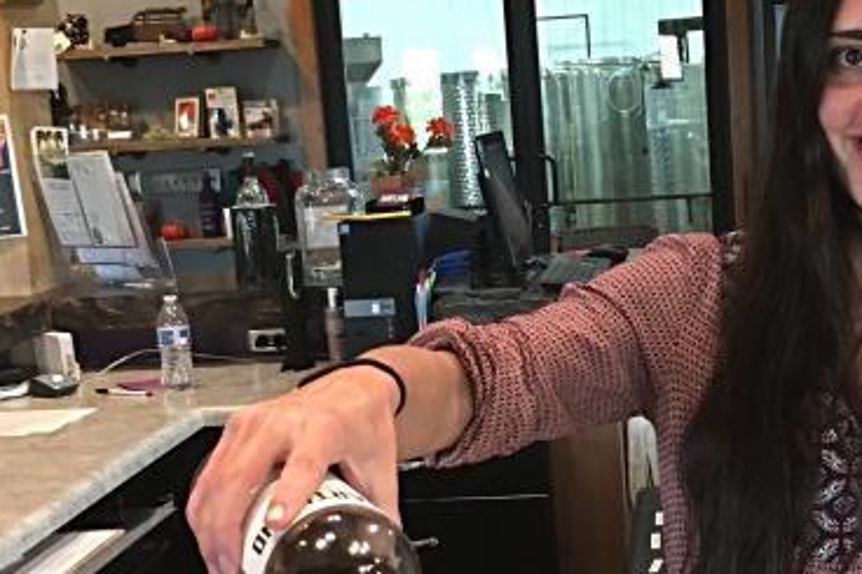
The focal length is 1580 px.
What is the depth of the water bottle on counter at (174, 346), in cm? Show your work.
Edge pixels: (170, 293), (178, 389)
Real size ≈ 21.0 cm
Apparent size = √((178 − 170)² + (389 − 293)²) = 96 px
Distance = focal length × real size ÷ apparent size = 1580 × 21.0 ÷ 96 = 345.6 cm
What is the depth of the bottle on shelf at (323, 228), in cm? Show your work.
Edge pixels: (324, 170), (328, 288)
Real size ≈ 28.0 cm
Apparent size = √((328 − 324)² + (288 − 170)²) = 118 px
Distance = focal length × real size ÷ apparent size = 1580 × 28.0 ÷ 118 = 374.9 cm
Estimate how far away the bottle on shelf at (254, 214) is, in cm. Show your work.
Edge pixels: (247, 158), (261, 284)
Real size ≈ 31.6 cm
Apparent size = √((261 − 247)² + (284 − 158)²) = 127 px
Distance = focal length × real size ÷ apparent size = 1580 × 31.6 ÷ 127 = 393.1 cm
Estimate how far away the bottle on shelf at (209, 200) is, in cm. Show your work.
Edge pixels: (208, 170), (212, 238)
Real size ≈ 29.9 cm
Apparent size = √((212 − 208)² + (238 − 170)²) = 68 px
Distance = focal length × real size ÷ apparent size = 1580 × 29.9 ÷ 68 = 694.7 cm
